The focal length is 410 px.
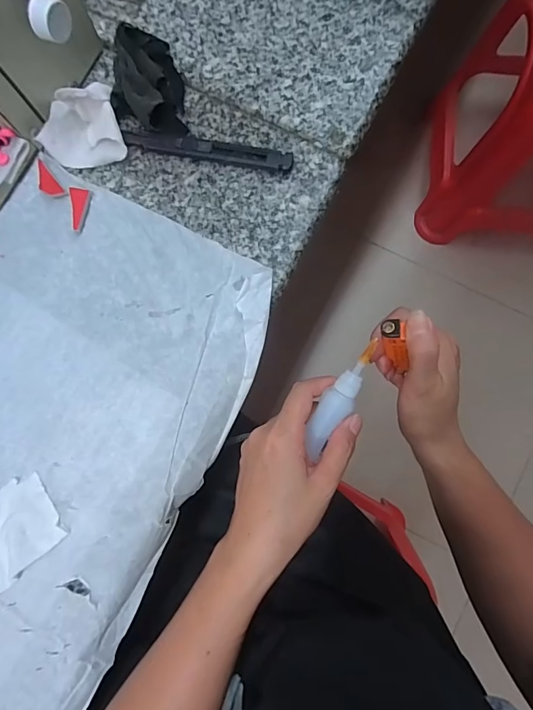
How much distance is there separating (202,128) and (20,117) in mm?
134

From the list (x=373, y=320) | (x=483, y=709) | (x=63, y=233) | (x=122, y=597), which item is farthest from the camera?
(x=373, y=320)

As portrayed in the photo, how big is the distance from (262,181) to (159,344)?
151 mm

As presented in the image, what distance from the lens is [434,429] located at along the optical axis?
0.906ft

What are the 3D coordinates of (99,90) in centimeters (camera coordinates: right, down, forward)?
(-12.8, -20.3, 31.6)

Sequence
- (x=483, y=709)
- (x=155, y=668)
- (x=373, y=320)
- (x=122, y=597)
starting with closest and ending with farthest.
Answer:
(x=483, y=709) < (x=155, y=668) < (x=122, y=597) < (x=373, y=320)

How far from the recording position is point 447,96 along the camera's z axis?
0.977 meters

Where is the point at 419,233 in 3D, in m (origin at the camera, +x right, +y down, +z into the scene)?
(0.404, -0.320, 1.084)

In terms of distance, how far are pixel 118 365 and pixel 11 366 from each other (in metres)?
0.081

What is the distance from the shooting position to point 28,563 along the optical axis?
0.286 m

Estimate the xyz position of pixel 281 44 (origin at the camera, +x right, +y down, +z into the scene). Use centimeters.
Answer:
(1.3, -25.9, 34.4)

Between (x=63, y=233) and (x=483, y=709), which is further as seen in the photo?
(x=63, y=233)

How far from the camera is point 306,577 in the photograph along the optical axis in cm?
39.7

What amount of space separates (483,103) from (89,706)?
1467 mm

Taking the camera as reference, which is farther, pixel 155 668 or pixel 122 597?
pixel 122 597

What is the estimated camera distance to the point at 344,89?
1.106 ft

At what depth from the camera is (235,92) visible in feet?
1.117

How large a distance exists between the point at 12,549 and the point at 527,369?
1.166m

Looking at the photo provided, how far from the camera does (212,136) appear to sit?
13.01 inches

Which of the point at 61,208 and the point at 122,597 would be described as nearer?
the point at 122,597

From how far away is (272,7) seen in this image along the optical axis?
349 millimetres

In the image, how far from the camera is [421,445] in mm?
287

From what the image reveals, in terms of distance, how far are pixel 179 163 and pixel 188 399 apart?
188mm
